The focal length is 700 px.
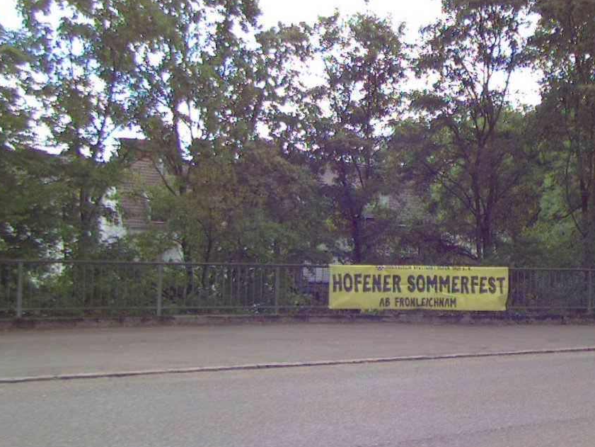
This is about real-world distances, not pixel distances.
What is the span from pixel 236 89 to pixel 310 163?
2.91 meters

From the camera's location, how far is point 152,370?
26.0 feet

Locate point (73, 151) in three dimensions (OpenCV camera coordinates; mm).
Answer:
(-4159, -1297, 13839)

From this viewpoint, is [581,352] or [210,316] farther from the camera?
[210,316]

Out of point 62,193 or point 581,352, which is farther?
point 62,193

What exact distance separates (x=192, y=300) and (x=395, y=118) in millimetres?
7231

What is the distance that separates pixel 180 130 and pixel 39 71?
4.78 m

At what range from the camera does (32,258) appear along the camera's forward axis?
547 inches

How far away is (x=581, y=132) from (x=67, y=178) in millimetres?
13005

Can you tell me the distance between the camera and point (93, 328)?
12007 millimetres

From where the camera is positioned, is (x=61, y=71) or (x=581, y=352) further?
(x=61, y=71)

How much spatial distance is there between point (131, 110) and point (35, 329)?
15.8 ft

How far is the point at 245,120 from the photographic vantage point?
60.0 feet

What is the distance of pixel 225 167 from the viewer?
49.9 feet

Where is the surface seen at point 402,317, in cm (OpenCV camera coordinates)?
(220, 187, 1430)

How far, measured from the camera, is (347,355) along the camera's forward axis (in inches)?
359

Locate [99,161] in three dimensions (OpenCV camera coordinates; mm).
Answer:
(-3921, -1185, 14669)

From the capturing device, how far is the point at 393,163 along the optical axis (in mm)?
19979

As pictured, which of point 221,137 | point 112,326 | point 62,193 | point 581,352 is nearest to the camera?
point 581,352

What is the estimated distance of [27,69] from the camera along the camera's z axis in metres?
14.1

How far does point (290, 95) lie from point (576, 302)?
957cm

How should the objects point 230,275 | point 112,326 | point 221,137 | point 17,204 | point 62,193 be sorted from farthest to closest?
1. point 221,137
2. point 230,275
3. point 62,193
4. point 17,204
5. point 112,326

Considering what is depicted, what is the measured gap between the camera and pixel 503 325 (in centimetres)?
1298
